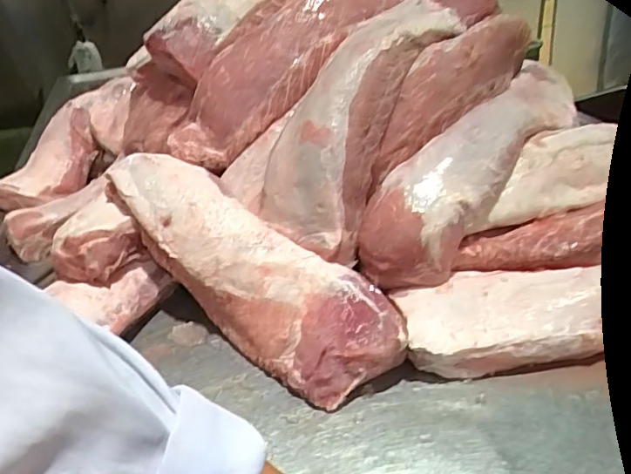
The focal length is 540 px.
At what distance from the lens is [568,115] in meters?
0.785

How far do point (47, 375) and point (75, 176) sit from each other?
0.896 meters

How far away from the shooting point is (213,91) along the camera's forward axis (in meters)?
0.754

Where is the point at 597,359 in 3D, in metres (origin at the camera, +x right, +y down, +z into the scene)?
(0.303, 0.132, 0.583)

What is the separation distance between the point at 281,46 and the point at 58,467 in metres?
0.627

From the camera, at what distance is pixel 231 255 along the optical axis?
25.54 inches

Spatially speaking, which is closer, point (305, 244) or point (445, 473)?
point (445, 473)

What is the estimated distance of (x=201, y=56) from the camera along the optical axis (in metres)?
0.848

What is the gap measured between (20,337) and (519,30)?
74.0cm

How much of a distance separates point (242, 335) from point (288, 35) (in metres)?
0.412

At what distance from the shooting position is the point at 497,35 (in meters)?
0.742

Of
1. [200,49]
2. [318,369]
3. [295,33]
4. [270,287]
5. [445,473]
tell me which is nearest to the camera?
[445,473]

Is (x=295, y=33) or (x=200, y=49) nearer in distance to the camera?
(x=295, y=33)

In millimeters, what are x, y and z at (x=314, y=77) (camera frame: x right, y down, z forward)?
(-2, -219, 748)

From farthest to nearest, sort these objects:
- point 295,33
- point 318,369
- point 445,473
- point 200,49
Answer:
1. point 200,49
2. point 295,33
3. point 318,369
4. point 445,473

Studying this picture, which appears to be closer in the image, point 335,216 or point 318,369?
point 318,369

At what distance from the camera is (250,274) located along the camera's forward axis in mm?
636

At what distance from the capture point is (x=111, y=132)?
103.4cm

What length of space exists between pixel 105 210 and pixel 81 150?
38.6 centimetres

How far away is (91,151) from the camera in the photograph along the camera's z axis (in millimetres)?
1068

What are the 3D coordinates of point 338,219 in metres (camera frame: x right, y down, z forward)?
(0.027, -0.021, 0.637)

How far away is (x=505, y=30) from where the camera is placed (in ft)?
2.445

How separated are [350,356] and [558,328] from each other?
0.223 metres
